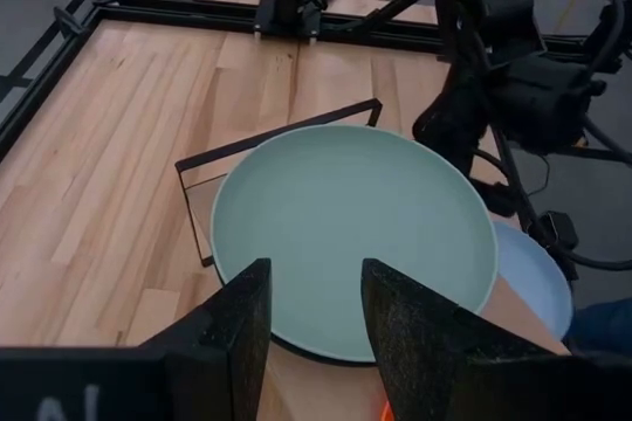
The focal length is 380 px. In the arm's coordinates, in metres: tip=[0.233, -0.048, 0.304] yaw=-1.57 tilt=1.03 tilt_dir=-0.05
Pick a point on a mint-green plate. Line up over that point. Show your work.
Mint-green plate: at (341, 194)
Going straight down, the gripper lands: below the image
Gap right in the image ≈ 0.043 m
Gap up in the image ≈ 0.152 m
Image right, in the arm's axes = (cos(yaw), sin(yaw)) = (cos(-1.57), sin(-1.57)) = (0.001, -1.000)
Image up, in the arm's axes = (-sin(yaw), cos(yaw)) = (1.000, 0.001)
Move = gap right × image right + gap up × image up = 0.043 × (0.001, -1.000) + 0.152 × (1.000, 0.001) = (0.152, -0.043) m
Target = tip + move = (0.233, -0.048) + (0.152, -0.043) = (0.385, -0.091) m
Distance to move = √(0.152² + (-0.043)²) = 0.158 m
Lined up already (within 0.02 m)? 0.158 ≥ 0.02, so no
